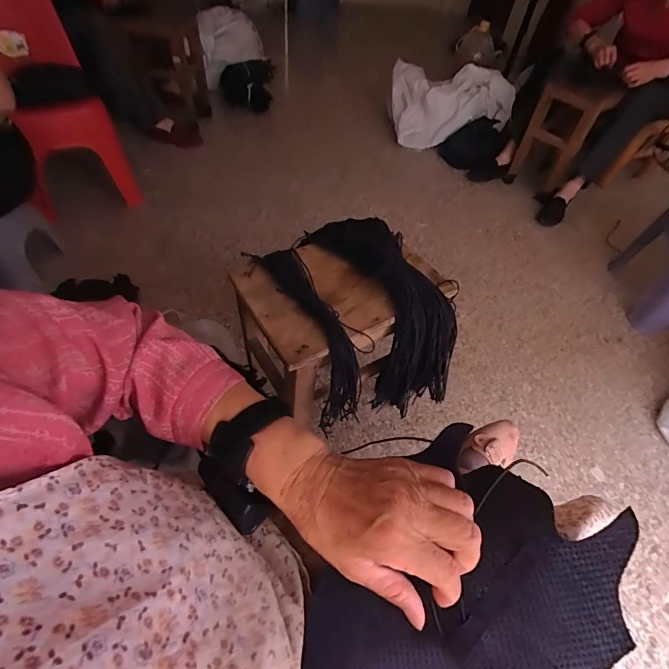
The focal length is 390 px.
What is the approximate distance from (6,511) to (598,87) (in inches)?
78.74

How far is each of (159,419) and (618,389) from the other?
118.6 centimetres

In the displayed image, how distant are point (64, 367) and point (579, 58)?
1996mm

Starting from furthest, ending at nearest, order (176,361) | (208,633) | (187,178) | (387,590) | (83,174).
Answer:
(187,178) > (83,174) > (176,361) > (387,590) > (208,633)

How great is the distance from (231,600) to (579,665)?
0.22 m

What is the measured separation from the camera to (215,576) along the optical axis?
0.823 feet

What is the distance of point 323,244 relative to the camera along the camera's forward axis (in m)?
0.72

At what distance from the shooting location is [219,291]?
1.14 meters

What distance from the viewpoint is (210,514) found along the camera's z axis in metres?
0.29

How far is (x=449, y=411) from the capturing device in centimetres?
98.5

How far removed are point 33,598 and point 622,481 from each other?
1.10 meters

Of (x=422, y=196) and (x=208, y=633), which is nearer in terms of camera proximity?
(x=208, y=633)

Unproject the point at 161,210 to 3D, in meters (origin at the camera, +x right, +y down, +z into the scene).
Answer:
(-0.600, -0.432, 1.363)

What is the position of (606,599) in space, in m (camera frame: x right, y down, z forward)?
(0.184, 0.179, 0.266)

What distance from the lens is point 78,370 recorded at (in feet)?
0.85

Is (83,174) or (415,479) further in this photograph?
(83,174)

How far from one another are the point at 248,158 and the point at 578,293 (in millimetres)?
1194

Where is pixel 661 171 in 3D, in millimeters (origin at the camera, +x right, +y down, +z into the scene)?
(1452, -727, 1743)

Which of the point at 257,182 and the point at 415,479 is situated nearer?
the point at 415,479

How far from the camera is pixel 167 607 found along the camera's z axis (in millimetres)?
208

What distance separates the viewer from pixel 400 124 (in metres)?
1.64

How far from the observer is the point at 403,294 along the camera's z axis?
0.63m

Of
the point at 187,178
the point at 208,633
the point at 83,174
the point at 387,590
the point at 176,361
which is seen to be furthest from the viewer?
the point at 187,178
